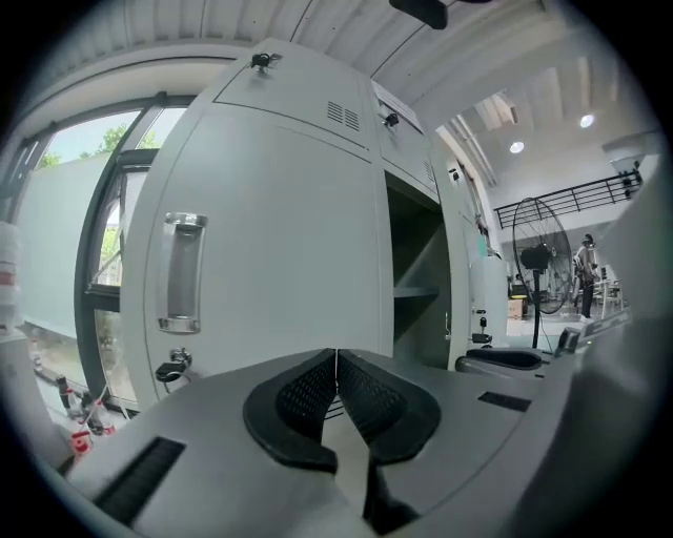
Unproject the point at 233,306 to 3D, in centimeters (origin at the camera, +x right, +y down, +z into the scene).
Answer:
(-9.4, 3.4, 12.7)

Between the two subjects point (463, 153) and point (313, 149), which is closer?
point (313, 149)

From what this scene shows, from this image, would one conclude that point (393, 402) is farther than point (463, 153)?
No

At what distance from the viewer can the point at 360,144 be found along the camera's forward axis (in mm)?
234

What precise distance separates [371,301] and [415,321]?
34.3 centimetres

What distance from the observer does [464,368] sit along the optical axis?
0.127 m

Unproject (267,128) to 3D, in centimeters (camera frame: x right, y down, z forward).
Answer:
(-9.1, -18.4, 15.6)

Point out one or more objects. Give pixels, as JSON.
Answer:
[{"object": "standing fan", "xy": [544, 261]}]

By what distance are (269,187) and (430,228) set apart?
44.9cm

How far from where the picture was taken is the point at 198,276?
11.4 centimetres

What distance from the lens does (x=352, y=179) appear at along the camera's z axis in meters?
0.213

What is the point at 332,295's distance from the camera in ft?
0.581

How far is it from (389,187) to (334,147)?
0.144 meters

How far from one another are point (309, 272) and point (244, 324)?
3.23 inches

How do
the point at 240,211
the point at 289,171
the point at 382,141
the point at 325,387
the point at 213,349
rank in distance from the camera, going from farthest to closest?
the point at 382,141 → the point at 289,171 → the point at 240,211 → the point at 213,349 → the point at 325,387

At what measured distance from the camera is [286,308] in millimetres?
151

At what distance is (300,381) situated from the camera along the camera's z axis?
0.221 ft

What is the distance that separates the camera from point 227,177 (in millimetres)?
132
